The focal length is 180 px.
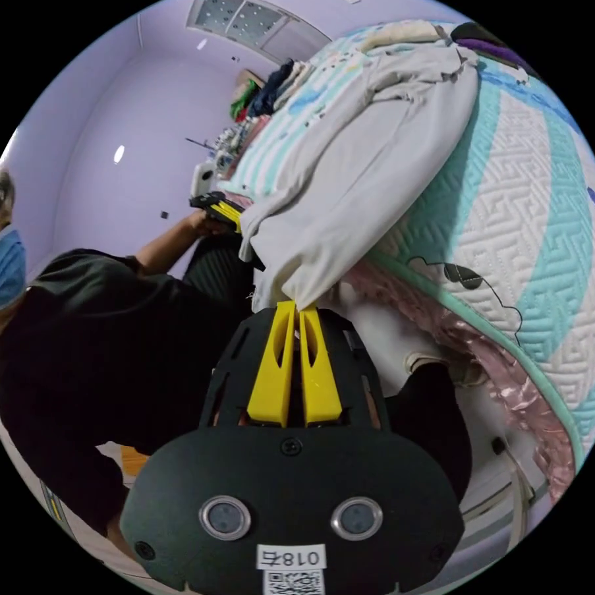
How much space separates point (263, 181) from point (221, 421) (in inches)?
24.35

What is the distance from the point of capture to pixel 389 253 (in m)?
0.212

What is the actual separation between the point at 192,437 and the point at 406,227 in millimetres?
250

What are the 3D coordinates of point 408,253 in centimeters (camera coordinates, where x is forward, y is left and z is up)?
(19.5, -13.3, 5.4)

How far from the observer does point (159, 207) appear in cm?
228.6

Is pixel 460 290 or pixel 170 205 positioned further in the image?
pixel 170 205

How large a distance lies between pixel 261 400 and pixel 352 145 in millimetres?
360

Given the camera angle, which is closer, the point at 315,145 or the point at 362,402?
the point at 362,402

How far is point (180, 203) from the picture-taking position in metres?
2.428

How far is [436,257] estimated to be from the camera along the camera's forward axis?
0.166 m

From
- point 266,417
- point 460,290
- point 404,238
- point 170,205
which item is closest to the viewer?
point 266,417

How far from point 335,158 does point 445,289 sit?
0.275 meters

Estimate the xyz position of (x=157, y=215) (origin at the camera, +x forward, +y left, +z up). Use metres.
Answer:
(2.332, 2.262, 1.350)

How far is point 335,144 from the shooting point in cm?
27.4

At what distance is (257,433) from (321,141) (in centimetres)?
43.3

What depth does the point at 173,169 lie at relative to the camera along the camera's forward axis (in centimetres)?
207.8

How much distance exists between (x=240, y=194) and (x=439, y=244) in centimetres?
75.4

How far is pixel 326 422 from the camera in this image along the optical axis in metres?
0.057

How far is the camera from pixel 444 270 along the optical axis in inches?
6.32

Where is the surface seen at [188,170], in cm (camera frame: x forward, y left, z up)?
(220.6, 167.4, 198.4)

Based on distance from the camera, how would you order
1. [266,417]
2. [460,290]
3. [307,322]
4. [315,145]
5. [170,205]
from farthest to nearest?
[170,205], [315,145], [460,290], [307,322], [266,417]

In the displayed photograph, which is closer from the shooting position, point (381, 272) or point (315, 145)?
point (381, 272)

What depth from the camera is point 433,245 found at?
0.167 m
